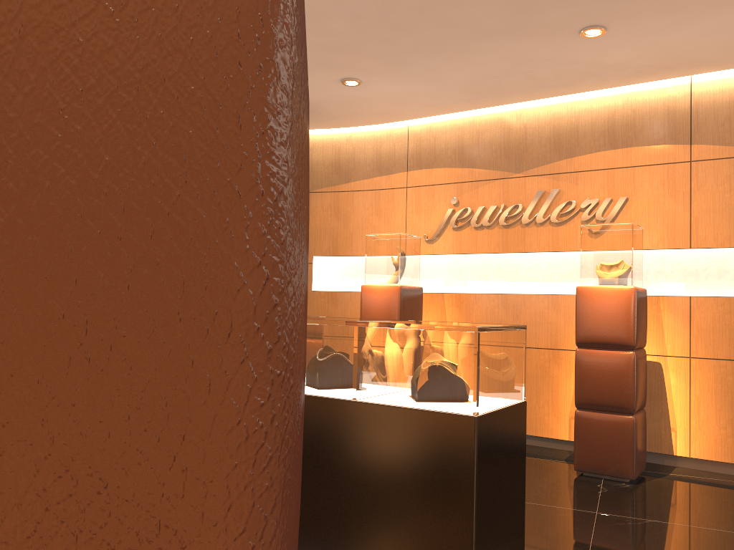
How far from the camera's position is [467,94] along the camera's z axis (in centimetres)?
598

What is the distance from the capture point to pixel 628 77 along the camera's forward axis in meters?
5.45

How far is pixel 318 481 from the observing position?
307cm

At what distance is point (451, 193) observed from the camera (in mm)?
6644

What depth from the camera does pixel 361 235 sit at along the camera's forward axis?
7189 millimetres

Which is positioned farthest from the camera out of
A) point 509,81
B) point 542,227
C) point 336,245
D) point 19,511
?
point 336,245

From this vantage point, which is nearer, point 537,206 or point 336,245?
point 537,206

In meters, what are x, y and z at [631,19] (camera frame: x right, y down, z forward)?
(1.82, -1.76, 4.37)

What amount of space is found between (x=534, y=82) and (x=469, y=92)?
0.60 m

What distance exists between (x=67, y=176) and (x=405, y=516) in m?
2.80

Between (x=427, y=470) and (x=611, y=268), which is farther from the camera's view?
(x=611, y=268)

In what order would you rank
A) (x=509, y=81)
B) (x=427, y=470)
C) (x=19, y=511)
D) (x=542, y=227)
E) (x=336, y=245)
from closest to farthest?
(x=19, y=511)
(x=427, y=470)
(x=509, y=81)
(x=542, y=227)
(x=336, y=245)

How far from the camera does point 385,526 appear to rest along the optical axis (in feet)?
9.36

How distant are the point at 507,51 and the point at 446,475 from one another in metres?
3.53

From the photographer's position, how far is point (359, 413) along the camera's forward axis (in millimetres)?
2963

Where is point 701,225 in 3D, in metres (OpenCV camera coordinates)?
(2.81, -0.42, 5.35)

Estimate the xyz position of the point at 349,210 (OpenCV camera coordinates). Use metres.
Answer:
(-0.20, -0.74, 7.26)

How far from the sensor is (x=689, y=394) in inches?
210

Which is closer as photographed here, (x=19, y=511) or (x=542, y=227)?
(x=19, y=511)

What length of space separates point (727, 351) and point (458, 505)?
11.9 ft

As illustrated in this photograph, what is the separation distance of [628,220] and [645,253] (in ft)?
1.07

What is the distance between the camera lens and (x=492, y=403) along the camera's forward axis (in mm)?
2791

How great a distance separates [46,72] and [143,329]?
11 centimetres
